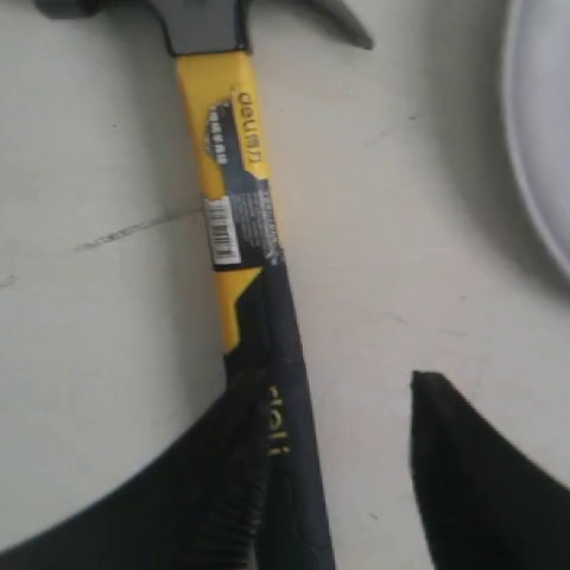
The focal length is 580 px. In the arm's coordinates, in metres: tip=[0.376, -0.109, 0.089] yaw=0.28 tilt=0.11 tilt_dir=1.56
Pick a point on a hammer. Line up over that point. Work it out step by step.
Hammer: pixel (242, 202)
Spot straight below the gripper: (335, 272)
Offset right in the picture ≈ -0.031 m
Offset up in the picture ≈ 0.029 m
Picture right, in the arm's axes = (cos(yaw), sin(yaw)) = (cos(0.28), sin(0.28)) = (0.961, 0.276)
Picture up, in the arm's axes = (-sin(yaw), cos(yaw)) = (-0.276, 0.961)
Move = offset right × picture right + offset up × picture up = -0.031 × (0.961, 0.276) + 0.029 × (-0.276, 0.961) = (-0.038, 0.019) m
Target = tip + move = (0.376, -0.109) + (-0.038, 0.019) = (0.338, -0.090) m
Distance to move = √((-0.038)² + 0.019²) = 0.042 m
Already lined up (within 0.02 m)? 0.042 ≥ 0.02, so no
